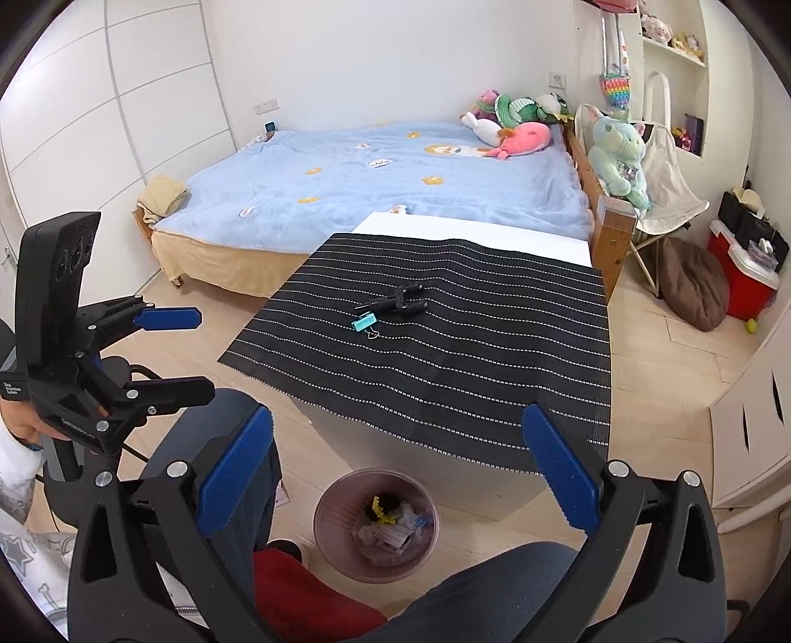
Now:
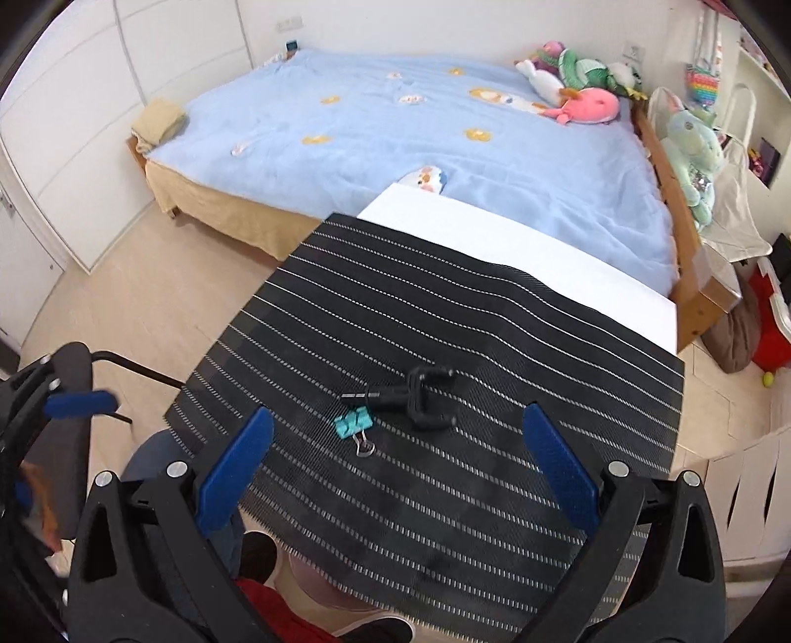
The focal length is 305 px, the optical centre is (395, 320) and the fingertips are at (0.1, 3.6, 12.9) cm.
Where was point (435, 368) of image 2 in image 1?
[411, 286]
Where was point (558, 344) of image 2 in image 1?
[492, 270]
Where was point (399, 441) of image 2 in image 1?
[394, 327]
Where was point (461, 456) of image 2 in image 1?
[435, 327]
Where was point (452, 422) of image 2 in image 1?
[426, 306]
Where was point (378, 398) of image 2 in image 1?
[377, 304]
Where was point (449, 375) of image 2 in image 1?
[420, 288]
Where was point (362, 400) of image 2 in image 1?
[368, 308]
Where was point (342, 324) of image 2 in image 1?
[349, 282]
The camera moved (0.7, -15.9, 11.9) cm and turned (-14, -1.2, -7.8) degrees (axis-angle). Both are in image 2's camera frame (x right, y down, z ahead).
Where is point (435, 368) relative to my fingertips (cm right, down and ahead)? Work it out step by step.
In image 1: (411, 286)
Lens distortion: small
Without the rotation = (411, 286) rotated by (14, 1.2, 7.8) degrees = (429, 210)
Disparity in y = 210 - 368 = -158 px
Pixels from centre = 210 - 320 = -110 px
Depth = (focal length × move down - pixels from centre × move ahead) / disparity = (305 × (-15.9) - (-110) × 11.9) / (-158) = (-4849.5 - (-1309)) / (-158) = -3540.5 / (-158) = 22.4 cm
Right of the camera = (x - centre x) × depth / focal length = (435 - 395) × 22.4 / 305 = 2.9 cm
Down from the camera = (y - centre y) × depth / focal length = (368 - 320) × 22.4 / 305 = 3.5 cm
From the fingertips = (right, down, depth) - fingertips = (2.9, 3.5, 22.4) - (0.1, 3.6, 12.9) = (2.8, -0.1, 9.5) cm
If I closed now, would that point be between the fingertips? no
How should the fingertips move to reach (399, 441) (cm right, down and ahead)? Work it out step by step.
In image 1: (394, 327)
Lens distortion: small
Without the rotation = (394, 327) rotated by (14, 1.2, 7.8) degrees = (405, 252)
Disparity in y = 252 - 441 = -189 px
Pixels from centre = 252 - 320 = -68 px
Depth = (focal length × move down - pixels from centre × move ahead) / disparity = (305 × (-15.9) - (-68) × 11.9) / (-189) = (-4849.5 - (-809.2)) / (-189) = -4040.3 / (-189) = 21.4 cm
Right of the camera ≈ 0.3 cm
Down from the camera ≈ 8.9 cm
From the fingertips = (right, down, depth) - fingertips = (0.3, 8.9, 21.4) - (0.1, 3.6, 12.9) = (0.2, 5.3, 8.5) cm
If I closed now, would that point be between the fingertips? no
